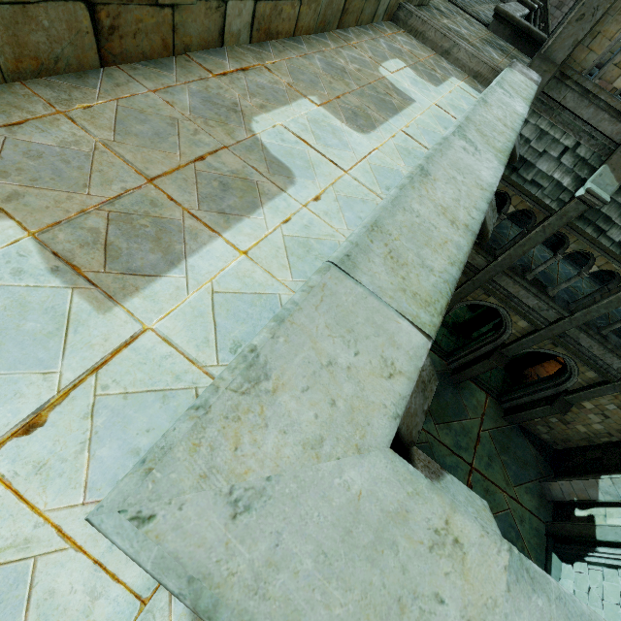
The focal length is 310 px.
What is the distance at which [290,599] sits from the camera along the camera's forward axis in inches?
41.4

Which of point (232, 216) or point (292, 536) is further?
point (232, 216)

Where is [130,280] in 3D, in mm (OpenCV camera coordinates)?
(-1200, -197, 2070)

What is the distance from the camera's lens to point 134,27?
3082mm

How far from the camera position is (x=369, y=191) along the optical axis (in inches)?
140

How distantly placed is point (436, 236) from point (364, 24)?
7.18 metres

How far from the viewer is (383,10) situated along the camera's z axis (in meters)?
7.15

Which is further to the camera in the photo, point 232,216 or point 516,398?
point 516,398

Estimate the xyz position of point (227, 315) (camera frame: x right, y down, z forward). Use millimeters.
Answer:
(-576, 37, 2154)

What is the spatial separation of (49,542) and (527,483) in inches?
704

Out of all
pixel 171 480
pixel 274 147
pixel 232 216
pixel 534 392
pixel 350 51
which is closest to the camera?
pixel 171 480

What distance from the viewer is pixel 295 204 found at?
119 inches

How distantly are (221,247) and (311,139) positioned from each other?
6.87ft

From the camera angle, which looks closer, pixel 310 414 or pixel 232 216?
pixel 310 414

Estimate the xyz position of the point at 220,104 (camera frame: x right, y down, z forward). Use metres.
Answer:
(-1.00, -2.29, 3.45)

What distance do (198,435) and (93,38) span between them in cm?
375

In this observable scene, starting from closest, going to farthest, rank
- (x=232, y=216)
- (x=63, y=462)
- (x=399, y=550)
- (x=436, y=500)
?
(x=399, y=550) < (x=436, y=500) < (x=63, y=462) < (x=232, y=216)

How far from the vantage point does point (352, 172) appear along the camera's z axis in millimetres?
3631

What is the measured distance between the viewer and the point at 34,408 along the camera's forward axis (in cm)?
154

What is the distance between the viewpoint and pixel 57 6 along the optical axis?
252 cm

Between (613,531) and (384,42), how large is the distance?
55.8 feet

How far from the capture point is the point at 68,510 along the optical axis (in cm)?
141

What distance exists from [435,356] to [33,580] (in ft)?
54.0
